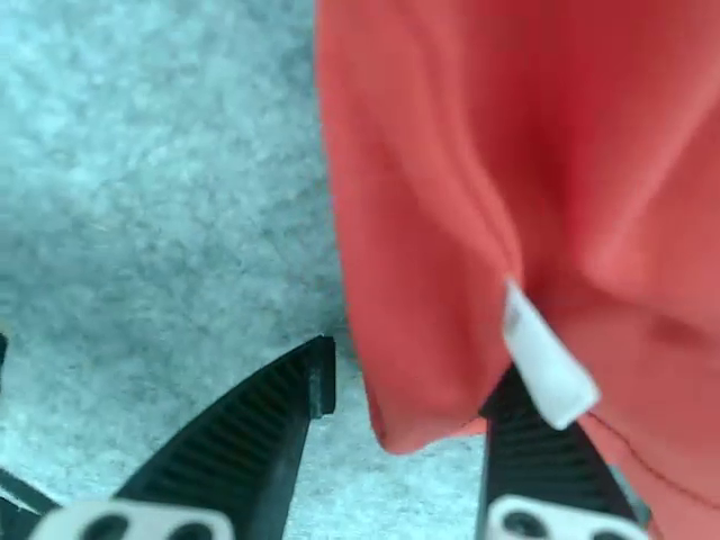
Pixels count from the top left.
- shallower of the spot at pixel [170, 273] and the spot at pixel [42, 78]: spot at pixel [42, 78]
- straight-line distance the spot at pixel [172, 306] to the spot at pixel [606, 248] (cm): 9.4
- range to the spot at pixel [385, 285] (cm): 10.5
- distance between the spot at pixel [385, 285] and the spot at pixel [333, 125] (cm): 3.5
- distance from camera to the spot at pixel [186, 452] (cm): 8.8
- farthest of the spot at pixel [172, 306] and the spot at pixel [333, 125]: spot at pixel [172, 306]
- depth reading for the spot at pixel [606, 248] (cm): 9.8
- 3D distance between the spot at pixel [186, 452] and the spot at pixel [170, 273] (cm): 4.0
